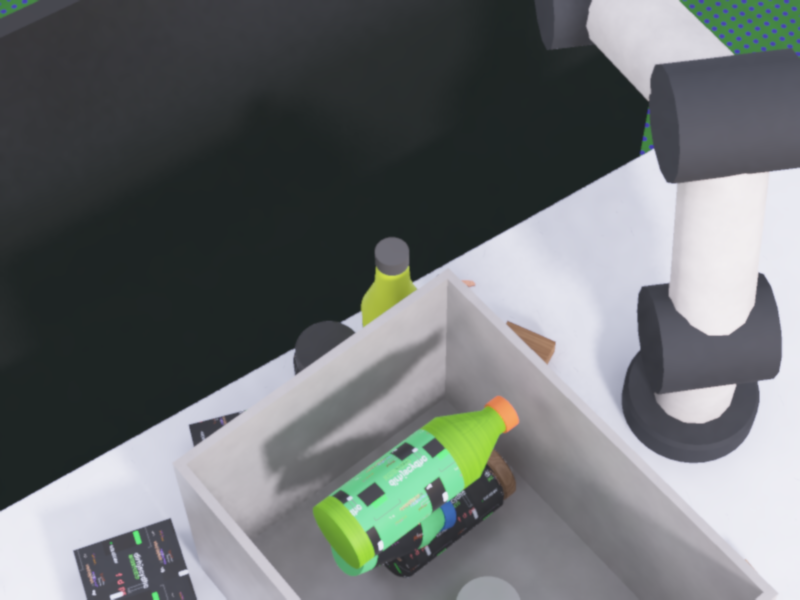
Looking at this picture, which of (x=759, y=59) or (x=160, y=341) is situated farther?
(x=160, y=341)

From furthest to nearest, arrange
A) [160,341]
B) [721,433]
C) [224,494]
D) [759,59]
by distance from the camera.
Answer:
[160,341]
[721,433]
[224,494]
[759,59]

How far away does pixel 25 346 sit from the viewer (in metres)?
1.802

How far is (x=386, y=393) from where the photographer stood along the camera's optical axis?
156.3cm

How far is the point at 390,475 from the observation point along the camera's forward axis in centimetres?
138.9

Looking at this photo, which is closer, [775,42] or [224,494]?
[224,494]

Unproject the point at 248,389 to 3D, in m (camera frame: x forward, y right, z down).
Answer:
(1.677, -0.151, 0.089)

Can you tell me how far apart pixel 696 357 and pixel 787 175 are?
1.295ft

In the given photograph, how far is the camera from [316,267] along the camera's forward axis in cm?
202.6

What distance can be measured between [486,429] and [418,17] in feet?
1.751

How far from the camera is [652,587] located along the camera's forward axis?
1.507m

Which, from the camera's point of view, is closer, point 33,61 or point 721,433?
point 33,61

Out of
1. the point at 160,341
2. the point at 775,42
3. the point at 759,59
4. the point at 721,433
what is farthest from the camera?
the point at 775,42

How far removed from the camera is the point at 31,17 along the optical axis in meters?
1.456

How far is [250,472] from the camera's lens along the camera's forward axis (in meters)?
1.483

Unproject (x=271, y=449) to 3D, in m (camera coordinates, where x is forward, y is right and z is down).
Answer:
(1.479, -0.113, 0.131)

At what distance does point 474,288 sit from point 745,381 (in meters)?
0.325

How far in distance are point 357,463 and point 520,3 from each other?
0.565m

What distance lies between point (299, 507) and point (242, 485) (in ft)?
0.417

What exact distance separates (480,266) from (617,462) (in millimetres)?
395

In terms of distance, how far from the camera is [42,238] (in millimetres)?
1681

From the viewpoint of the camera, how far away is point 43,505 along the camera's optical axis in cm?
161.2

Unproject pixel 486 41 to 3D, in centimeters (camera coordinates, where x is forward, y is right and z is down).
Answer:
(187.5, 9.6, -28.8)
